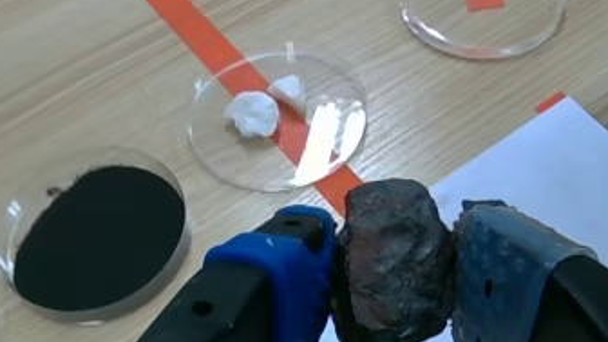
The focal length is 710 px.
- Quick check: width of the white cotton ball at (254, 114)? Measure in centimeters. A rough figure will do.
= 3
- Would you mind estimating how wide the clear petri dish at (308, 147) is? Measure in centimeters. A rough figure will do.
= 9
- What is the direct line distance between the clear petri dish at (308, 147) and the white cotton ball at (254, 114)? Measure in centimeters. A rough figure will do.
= 3
